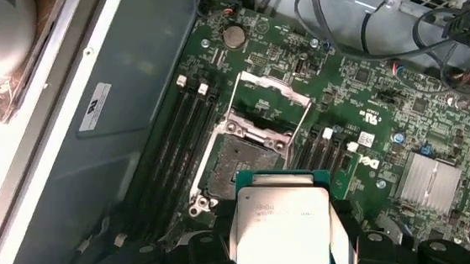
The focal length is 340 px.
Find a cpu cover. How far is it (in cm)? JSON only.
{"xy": [271, 101], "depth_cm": 30.6}
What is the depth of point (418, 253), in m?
0.107
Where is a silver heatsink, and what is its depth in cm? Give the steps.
Position in the image: (431, 181)
Edges: (403, 175), (454, 193)
Size in the image = √((454 - 403)² + (193 - 175)²) = 54 px
Real size ≈ 4.6 cm
Distance = focal length × real size / size in the image = 340 × 4.6 / 54 = 29.0 cm
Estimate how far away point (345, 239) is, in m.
0.122
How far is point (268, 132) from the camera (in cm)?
29.2
